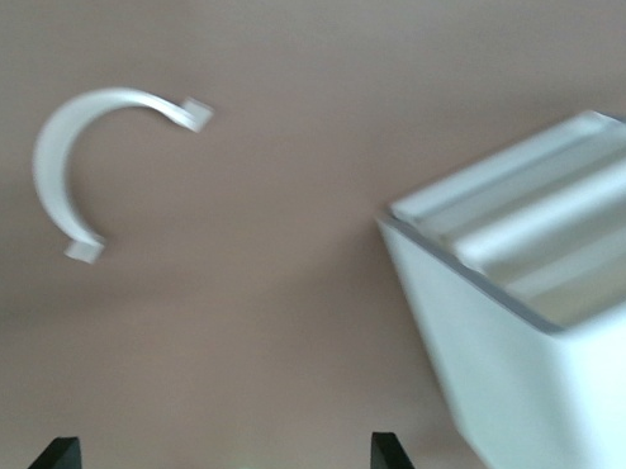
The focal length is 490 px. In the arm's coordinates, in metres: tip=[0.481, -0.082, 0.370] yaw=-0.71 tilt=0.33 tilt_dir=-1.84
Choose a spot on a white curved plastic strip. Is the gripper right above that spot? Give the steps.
White curved plastic strip: pixel (57, 138)
Spot straight below the gripper: (196, 186)
Gap right in the picture ~ -0.128 m
Gap up in the picture ~ 0.055 m
Picture right, in the arm's axes = (cos(yaw), sin(yaw)) = (cos(-0.71), sin(-0.71)) = (0.758, -0.652)
Picture up, in the arm's axes = (-sin(yaw), cos(yaw)) = (0.652, 0.758)
Move = gap right * picture right + gap up * picture up = -0.128 * (0.758, -0.652) + 0.055 * (0.652, 0.758) = (-0.061, 0.125) m
New position = tip + move = (0.481, -0.082) + (-0.061, 0.125) = (0.420, 0.043) m
Length of the move = sqrt((-0.061)**2 + 0.125**2) = 0.139 m
Lined up (within 0.02 m)? 0.139 >= 0.02, so no
